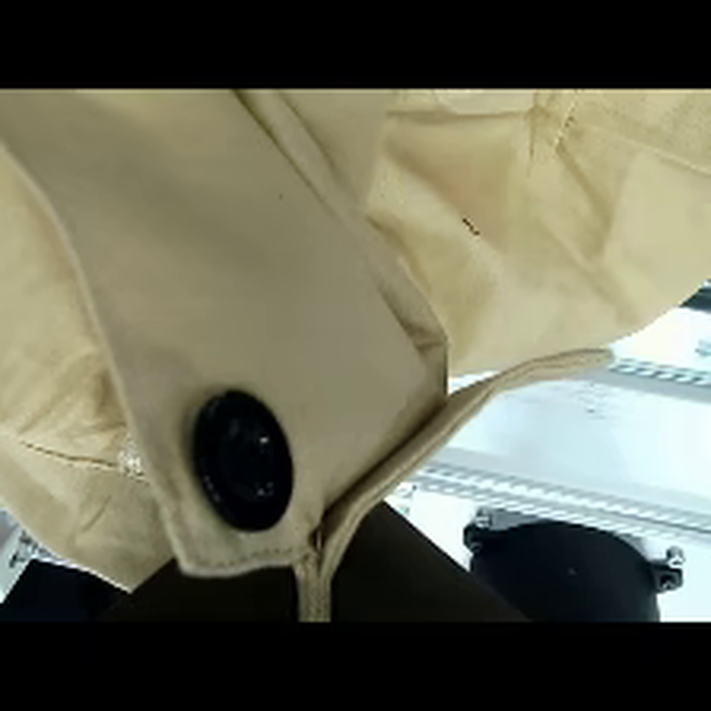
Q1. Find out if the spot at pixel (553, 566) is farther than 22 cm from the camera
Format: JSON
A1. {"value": true}

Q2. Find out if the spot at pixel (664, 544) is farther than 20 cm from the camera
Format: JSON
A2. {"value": true}

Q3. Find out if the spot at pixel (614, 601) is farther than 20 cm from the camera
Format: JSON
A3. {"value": true}

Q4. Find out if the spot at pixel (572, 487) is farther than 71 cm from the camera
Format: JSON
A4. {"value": false}

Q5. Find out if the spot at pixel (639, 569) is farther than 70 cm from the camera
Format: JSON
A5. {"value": false}

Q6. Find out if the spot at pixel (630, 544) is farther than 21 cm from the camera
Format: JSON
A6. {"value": true}

